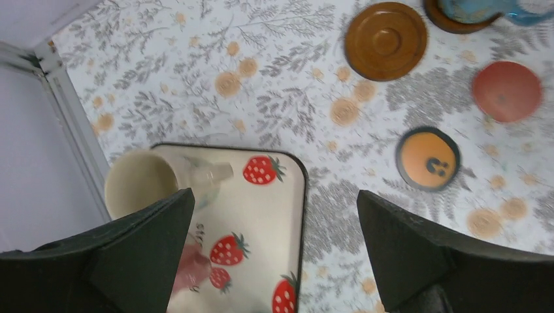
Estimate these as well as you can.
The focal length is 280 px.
Relative to the jaws, the side-to-side position of the cream strawberry-print tray at (247, 223) is 4.5 centimetres to the left.
The separation between the fingertips and the blue handle at (522, 17) measures 38.9 centimetres.
The z-distance from the camera to the cream strawberry-print tray at (247, 223) is 42.3 centimetres.
